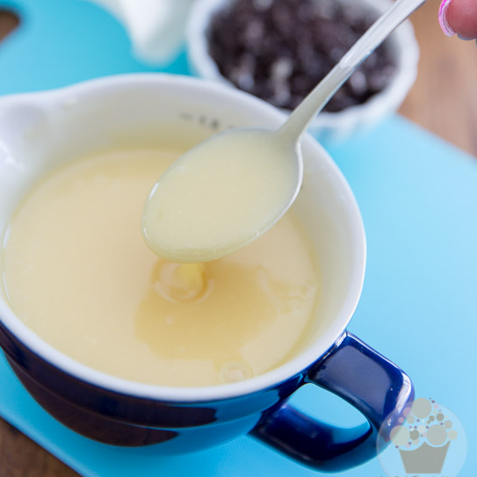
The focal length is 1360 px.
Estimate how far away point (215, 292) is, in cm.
39.1
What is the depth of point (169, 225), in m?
0.386
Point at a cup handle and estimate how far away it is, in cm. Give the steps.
Position in the image: (353, 387)
Edge pixels: (283, 452), (397, 366)
Span in pixels = sqrt((397 - 283)^2 + (452 - 366)^2) = 143 px
Physical span ≈ 3.7 cm
Distance = focal length * physical span / span in pixels = 1360 * 3.7 / 143 = 35.2 cm
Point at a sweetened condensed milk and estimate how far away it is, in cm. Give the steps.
Position in the image: (144, 290)
Edge pixels: (7, 229), (305, 335)
Span in pixels = sqrt((305 - 7)^2 + (335 - 229)^2) = 316 px
Physical span ≈ 9.1 cm
Distance = focal length * physical span / span in pixels = 1360 * 9.1 / 316 = 39.2 cm
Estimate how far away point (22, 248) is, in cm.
39.4
